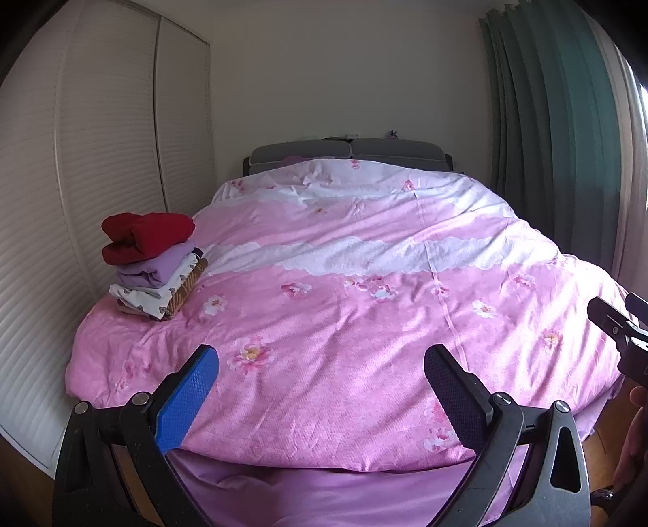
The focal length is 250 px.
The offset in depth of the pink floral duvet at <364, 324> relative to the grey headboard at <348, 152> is -1.547 m.
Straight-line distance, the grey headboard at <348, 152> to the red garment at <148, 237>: 1.953 m.
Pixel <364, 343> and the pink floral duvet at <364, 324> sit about 0.050 m from each other.
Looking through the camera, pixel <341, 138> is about 2.094 m away.
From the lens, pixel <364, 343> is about 0.415 m away.
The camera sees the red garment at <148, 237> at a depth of 0.444 m.
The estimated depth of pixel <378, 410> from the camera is 0.315 m.
